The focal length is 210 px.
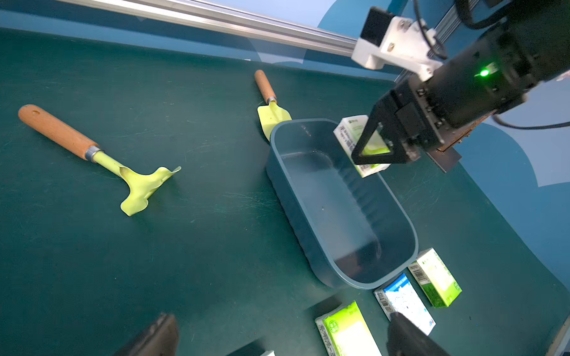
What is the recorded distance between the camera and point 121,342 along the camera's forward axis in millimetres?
179

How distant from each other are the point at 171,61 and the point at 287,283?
0.395 m

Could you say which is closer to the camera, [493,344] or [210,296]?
[210,296]

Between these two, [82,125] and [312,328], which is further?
[82,125]

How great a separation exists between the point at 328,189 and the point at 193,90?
278 mm

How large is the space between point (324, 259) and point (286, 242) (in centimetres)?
6.6

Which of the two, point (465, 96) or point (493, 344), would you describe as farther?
point (493, 344)

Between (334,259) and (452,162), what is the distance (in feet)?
1.581

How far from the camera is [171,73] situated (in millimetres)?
372

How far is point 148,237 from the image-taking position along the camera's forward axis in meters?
0.230

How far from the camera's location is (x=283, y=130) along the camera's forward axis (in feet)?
1.042

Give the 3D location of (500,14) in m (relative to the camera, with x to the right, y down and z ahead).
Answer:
(0.151, -0.107, 0.159)

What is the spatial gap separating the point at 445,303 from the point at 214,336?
1.065 ft

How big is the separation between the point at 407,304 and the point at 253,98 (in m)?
0.398

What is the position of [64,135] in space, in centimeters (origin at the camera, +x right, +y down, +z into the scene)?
(-24.1, -4.3, 23.4)

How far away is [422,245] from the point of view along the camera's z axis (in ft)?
1.237

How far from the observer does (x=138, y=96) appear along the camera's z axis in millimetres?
323

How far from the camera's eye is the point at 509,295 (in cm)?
39.1

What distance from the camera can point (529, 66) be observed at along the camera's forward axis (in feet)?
0.495

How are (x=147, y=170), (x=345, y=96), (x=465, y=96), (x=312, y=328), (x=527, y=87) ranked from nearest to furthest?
(x=527, y=87) < (x=465, y=96) < (x=312, y=328) < (x=147, y=170) < (x=345, y=96)

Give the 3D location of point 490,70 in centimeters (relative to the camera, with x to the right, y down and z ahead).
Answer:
(14.9, -7.3, 16.2)

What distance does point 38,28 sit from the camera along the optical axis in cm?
32.0

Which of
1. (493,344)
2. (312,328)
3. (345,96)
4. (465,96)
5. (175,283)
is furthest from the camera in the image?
(345,96)
